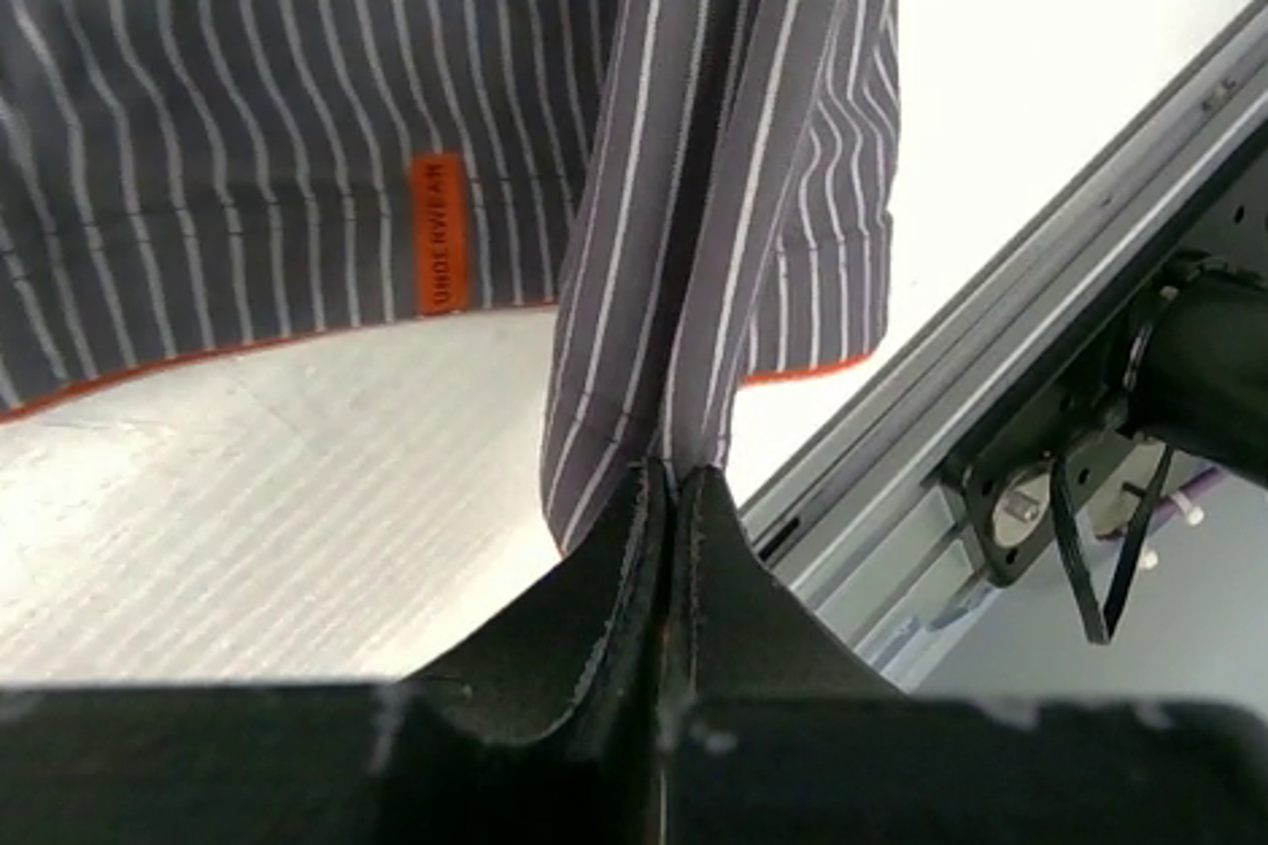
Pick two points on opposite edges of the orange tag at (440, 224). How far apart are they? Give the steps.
Physical size: about 3.0 cm
Endpoints: (437, 152), (445, 311)
Apparent size = sqrt((445 - 437)^2 + (311 - 152)^2) = 159 px
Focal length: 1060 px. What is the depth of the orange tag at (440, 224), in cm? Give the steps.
Distance = focal length * physical size / apparent size = 1060 * 3.0 / 159 = 20.0 cm
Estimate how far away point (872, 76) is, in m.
0.25
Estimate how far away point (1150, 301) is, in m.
0.35
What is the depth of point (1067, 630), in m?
0.42
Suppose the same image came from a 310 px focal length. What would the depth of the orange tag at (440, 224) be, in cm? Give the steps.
Distance = focal length * physical size / apparent size = 310 * 3.0 / 159 = 5.8 cm
